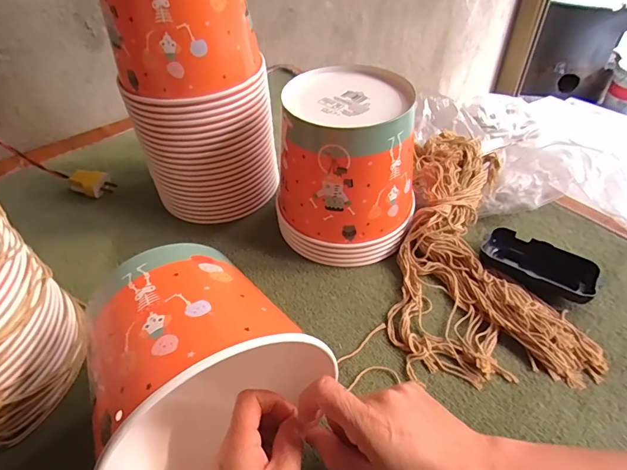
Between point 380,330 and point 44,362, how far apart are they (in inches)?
11.92

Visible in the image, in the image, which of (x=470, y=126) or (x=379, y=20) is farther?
(x=379, y=20)

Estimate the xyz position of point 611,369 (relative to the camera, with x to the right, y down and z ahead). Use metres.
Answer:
(0.265, 0.120, 0.367)

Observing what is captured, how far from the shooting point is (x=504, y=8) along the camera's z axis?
132.4cm

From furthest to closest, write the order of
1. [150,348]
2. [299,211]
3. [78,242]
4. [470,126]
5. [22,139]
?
[22,139] → [470,126] → [78,242] → [299,211] → [150,348]

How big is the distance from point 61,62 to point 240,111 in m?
0.397

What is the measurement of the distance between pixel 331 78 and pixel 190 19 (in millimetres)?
150

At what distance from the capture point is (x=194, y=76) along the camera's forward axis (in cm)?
39.5

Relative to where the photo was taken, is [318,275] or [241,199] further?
[241,199]

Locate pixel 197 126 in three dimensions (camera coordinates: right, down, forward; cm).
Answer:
(-12.3, -11.5, 42.9)

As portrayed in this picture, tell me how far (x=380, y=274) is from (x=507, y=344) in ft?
0.458

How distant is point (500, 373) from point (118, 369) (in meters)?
0.314

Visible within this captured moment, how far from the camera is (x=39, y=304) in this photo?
34.0 centimetres

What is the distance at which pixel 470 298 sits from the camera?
41.7 centimetres

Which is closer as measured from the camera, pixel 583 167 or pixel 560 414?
pixel 560 414

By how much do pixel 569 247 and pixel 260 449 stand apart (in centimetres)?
40.2

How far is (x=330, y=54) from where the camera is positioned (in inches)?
38.10

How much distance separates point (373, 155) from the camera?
380mm

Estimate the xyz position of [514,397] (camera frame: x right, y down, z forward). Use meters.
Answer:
(0.173, 0.140, 0.353)

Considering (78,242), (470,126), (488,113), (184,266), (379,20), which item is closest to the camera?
(184,266)

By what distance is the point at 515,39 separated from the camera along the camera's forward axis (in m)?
1.434

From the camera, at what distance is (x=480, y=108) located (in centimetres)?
118.6

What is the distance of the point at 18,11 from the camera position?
568 millimetres
